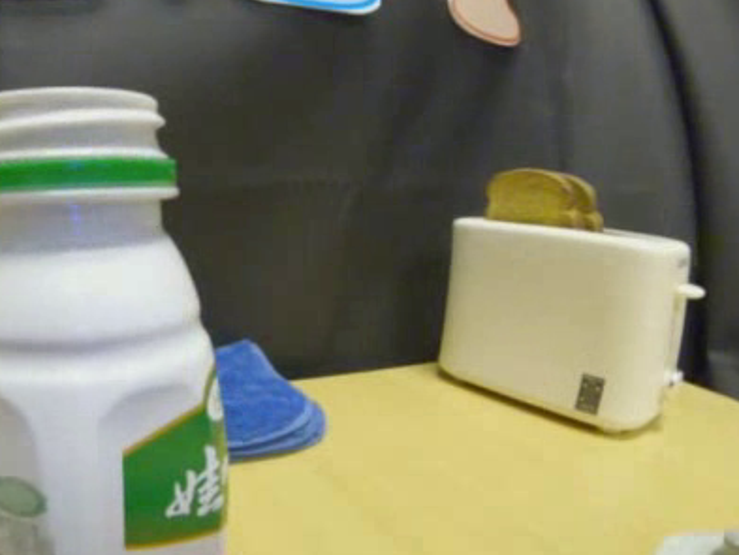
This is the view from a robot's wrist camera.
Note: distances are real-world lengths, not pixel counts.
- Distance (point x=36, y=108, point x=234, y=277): 17 inches.
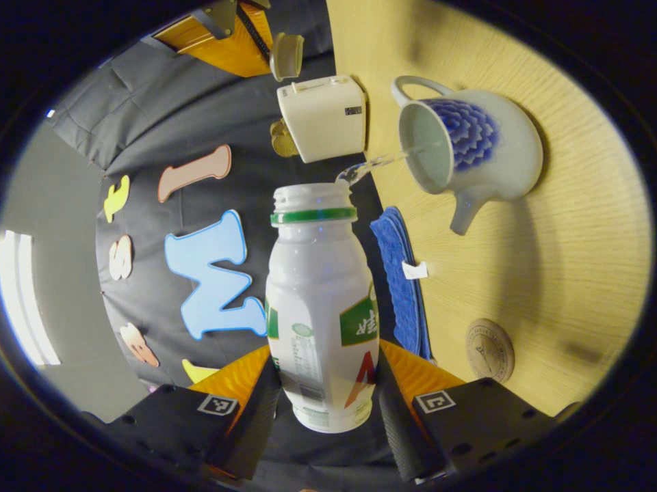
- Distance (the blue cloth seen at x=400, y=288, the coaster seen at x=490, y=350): 10 inches.
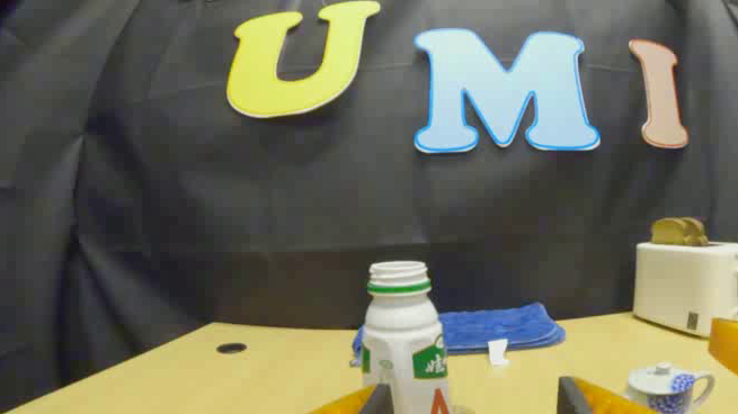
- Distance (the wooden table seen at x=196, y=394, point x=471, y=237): 22 inches.
